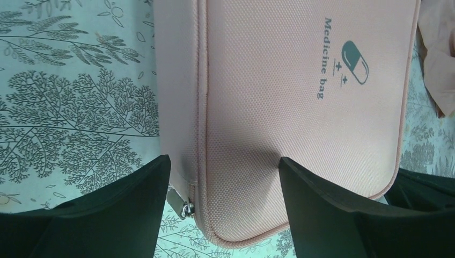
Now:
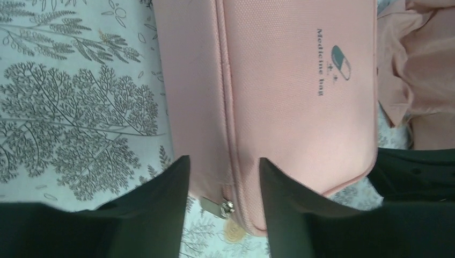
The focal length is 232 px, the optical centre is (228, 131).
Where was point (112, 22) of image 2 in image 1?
[109, 23]
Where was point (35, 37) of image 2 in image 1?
[34, 45]
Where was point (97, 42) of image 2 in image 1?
[94, 45]
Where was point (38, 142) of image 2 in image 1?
[45, 146]
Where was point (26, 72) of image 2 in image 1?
[28, 81]
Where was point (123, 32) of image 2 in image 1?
[121, 32]
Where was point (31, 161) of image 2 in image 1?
[39, 164]
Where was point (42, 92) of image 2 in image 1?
[44, 99]
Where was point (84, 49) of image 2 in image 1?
[82, 53]
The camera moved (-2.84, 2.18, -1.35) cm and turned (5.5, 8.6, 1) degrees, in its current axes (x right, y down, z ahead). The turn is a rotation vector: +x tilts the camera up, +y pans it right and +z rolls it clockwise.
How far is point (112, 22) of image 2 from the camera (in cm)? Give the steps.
Match in image 1: (109, 23)
Lens distortion: small
Corrected for the turn = (109, 23) rotated by (-5.5, -8.6, -1) degrees = (65, 43)
Parallax in x = 65 - 112 = -47 px
Pixels from centre = 65 - 228 = -163 px
Depth = (focal length · move right - pixels from centre · move ahead) / parallax = (232 · (-2.84) - (-163) · (-1.35)) / (-47) = (-658.88 - 220.05) / (-47) = -878.93 / (-47) = 18.7 cm
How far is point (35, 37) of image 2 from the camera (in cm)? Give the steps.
Match in image 1: (34, 45)
Lens distortion: small
Corrected for the turn = (34, 45) rotated by (-5.5, -8.6, -1) degrees = (-28, 63)
Parallax in x = -28 - 35 = -63 px
Pixels from centre = -28 - 228 = -256 px
Depth = (focal length · move right - pixels from centre · move ahead) / parallax = (232 · (-2.84) - (-256) · (-1.35)) / (-63) = (-658.88 - 345.6) / (-63) = -1004.48 / (-63) = 15.9 cm
